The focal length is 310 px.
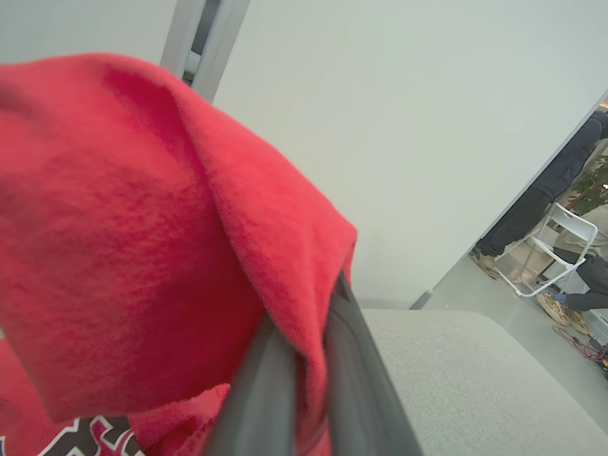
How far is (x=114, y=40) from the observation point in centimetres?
40.2

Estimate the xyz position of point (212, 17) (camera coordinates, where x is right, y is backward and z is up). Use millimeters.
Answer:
(-130, -433, 300)

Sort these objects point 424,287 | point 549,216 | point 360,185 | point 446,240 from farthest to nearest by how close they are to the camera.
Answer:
point 549,216 → point 424,287 → point 446,240 → point 360,185

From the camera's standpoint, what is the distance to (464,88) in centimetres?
65.2

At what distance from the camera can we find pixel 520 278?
2811mm

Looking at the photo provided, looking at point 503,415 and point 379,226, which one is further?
point 379,226

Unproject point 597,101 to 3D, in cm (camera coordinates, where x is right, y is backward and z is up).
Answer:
(80.2, -81.8, 34.5)

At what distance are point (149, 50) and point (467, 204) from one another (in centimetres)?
87.2

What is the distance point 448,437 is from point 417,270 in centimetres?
68.8

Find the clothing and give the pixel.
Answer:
[117, 240]

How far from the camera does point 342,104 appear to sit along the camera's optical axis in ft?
1.902

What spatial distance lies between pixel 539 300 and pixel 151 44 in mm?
3248

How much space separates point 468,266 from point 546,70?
2031mm

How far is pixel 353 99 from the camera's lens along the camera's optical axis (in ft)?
1.905

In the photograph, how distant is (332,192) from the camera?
2.304ft

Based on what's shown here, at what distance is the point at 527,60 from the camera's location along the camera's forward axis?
26.08 inches

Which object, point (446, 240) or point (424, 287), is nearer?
point (446, 240)

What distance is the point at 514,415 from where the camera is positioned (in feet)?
1.713
